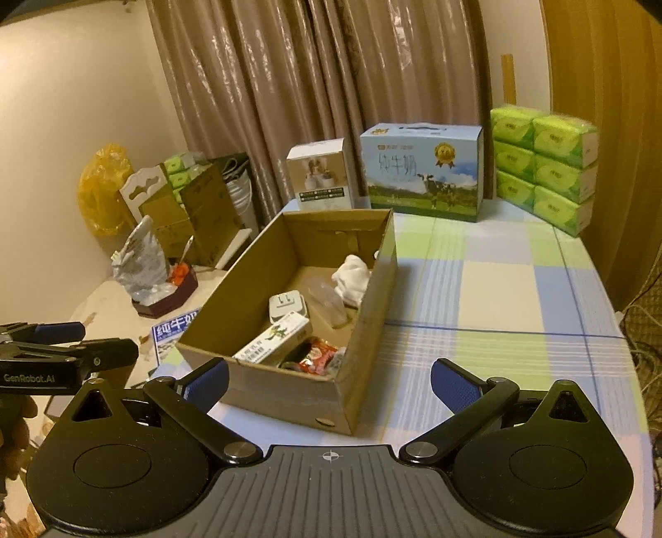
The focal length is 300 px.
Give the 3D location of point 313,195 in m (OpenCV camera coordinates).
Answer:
(-0.037, -0.219, 0.730)

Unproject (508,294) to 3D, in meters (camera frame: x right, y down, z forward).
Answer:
(0.307, 0.014, 0.469)

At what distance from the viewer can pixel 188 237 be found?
1243 millimetres

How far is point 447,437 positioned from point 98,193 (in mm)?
1705

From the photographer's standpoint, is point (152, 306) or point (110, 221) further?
point (110, 221)

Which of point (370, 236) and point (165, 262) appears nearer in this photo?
point (370, 236)

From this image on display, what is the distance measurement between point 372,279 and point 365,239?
18.9cm

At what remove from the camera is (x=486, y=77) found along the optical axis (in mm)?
1087

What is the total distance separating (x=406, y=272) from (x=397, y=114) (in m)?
1.155

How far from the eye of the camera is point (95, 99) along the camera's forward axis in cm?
111.7

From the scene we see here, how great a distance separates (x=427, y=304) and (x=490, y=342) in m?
0.127

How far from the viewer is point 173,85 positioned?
4.893ft

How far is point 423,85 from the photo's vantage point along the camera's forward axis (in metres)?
1.197

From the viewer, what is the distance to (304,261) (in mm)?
639

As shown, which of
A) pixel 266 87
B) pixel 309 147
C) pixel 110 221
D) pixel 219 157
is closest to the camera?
pixel 309 147

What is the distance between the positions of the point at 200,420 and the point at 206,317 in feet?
1.177

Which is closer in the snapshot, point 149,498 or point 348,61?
point 149,498

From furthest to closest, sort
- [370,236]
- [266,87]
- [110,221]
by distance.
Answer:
[266,87], [110,221], [370,236]

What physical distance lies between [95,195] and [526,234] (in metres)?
1.756

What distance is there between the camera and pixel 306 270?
63.5 cm

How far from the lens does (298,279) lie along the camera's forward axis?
616 mm

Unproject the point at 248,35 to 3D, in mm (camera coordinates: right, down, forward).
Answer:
(-429, -1336, 1207)

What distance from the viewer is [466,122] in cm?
127.6
